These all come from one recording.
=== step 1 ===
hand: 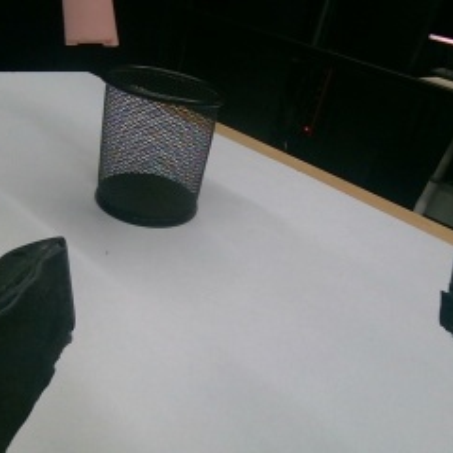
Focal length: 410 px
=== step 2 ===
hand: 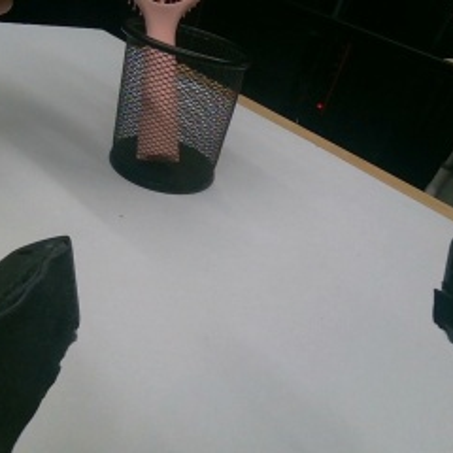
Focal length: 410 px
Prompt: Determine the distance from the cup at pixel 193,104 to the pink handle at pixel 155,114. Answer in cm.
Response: 2.6 cm or so.

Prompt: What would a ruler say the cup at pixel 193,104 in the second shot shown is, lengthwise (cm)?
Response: Maybe 12.4 cm.

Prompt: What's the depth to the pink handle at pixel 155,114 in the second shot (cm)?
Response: It's roughly 26.7 cm from the lens.

